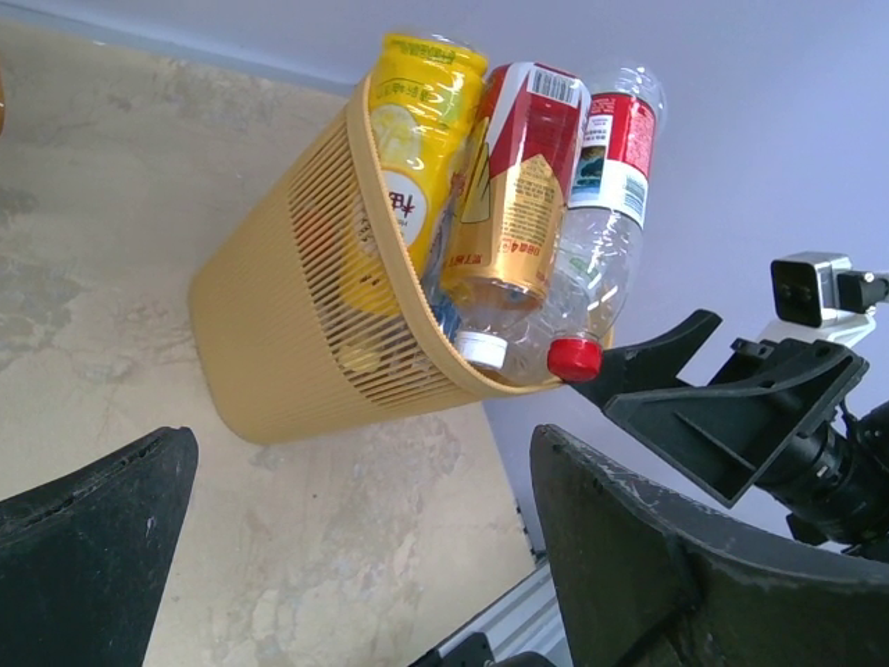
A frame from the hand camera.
Query: distance from camera to the bin at (318, 367) (centimetres)? Roughly is fine.
Result: 44 cm.
Query: You're trying to reach the yellow bottle at (428, 70). Move left or right?
Result: Right.
Query: Tell me the sideways offset of the bin at (318, 367) relative to the end effector. I need it in centimetres. Roughly is fine.
Result: 4 cm to the left.
